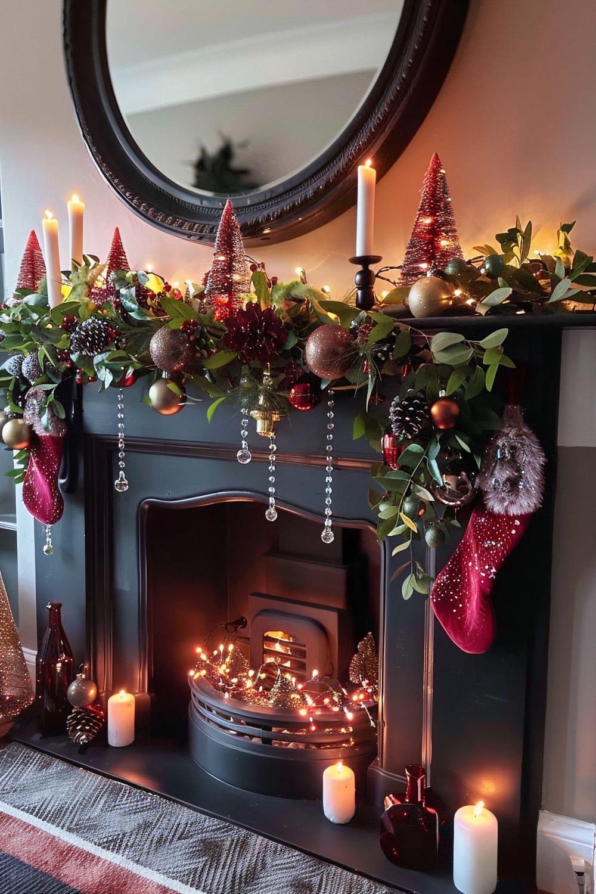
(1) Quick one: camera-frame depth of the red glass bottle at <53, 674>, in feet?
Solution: 7.5
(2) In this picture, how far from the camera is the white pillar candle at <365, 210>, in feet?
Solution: 5.5
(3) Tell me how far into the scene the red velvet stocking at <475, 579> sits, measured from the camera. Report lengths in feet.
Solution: 5.5
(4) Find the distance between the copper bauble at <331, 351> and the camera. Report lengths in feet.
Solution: 5.4
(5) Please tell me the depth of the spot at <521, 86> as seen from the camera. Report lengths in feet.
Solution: 5.7
